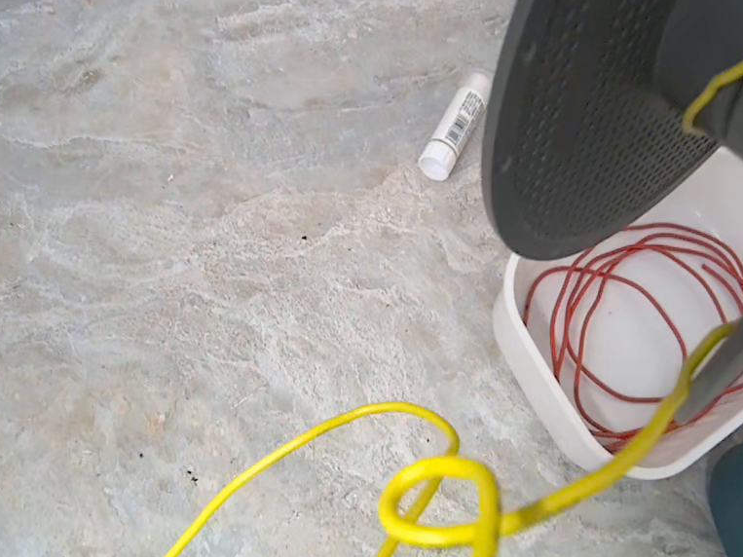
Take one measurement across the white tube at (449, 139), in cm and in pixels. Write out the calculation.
True span ≈ 9.7 cm
Endpoints: (428, 177), (487, 74)
Span in the image = √((487 - 428)² + (177 - 74)²) = 119 px
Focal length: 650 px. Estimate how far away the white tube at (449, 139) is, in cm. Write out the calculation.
Distance from the camera = focal length × true span / span in the image = 650 × 9.7 / 119 = 53.0 cm
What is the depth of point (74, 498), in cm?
37.3
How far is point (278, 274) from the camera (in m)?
0.449
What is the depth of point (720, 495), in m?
0.436
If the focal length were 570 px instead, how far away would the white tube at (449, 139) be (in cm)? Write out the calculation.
Distance from the camera = focal length × true span / span in the image = 570 × 9.7 / 119 = 46.5 cm
